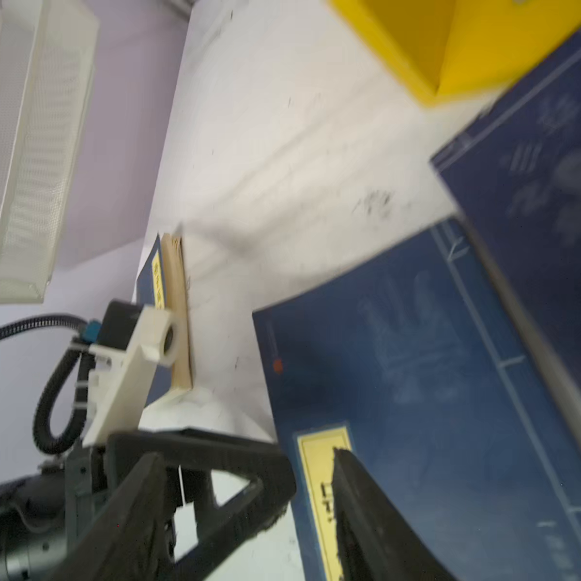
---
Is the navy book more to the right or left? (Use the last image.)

Right.

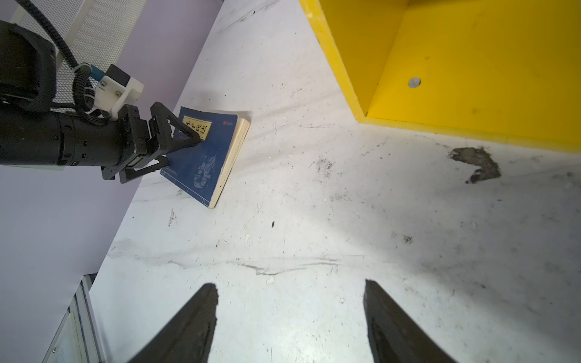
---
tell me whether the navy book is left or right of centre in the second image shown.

Left.

